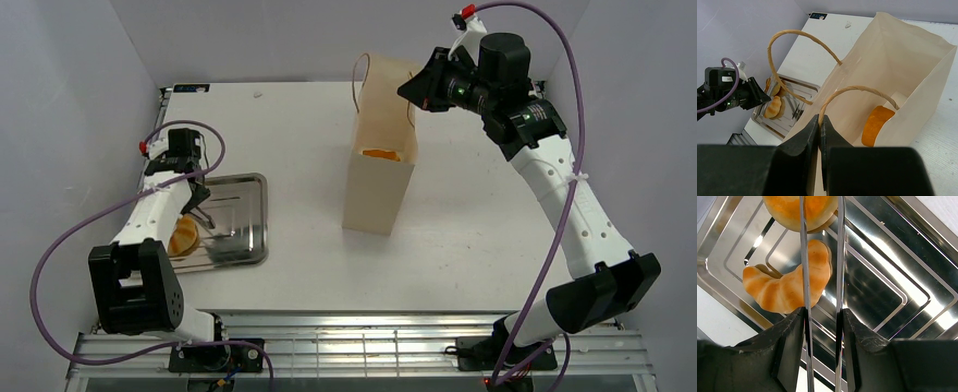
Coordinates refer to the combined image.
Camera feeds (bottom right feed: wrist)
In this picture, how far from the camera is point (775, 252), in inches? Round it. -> 9 inches
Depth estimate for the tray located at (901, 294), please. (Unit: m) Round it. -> 0.23 metres
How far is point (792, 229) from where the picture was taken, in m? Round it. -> 0.19 metres
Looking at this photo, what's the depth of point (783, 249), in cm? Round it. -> 23 centimetres
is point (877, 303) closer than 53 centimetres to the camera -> yes
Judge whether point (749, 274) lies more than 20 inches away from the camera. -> no
